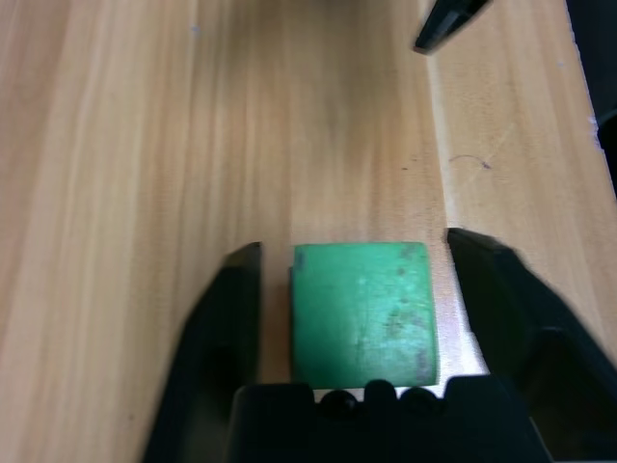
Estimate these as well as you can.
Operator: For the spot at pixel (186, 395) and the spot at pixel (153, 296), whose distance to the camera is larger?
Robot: the spot at pixel (153, 296)
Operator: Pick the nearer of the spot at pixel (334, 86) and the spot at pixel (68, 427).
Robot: the spot at pixel (68, 427)
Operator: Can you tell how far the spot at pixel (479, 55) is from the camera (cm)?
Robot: 22.5 cm
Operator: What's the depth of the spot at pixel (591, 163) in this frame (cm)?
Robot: 20.7 cm
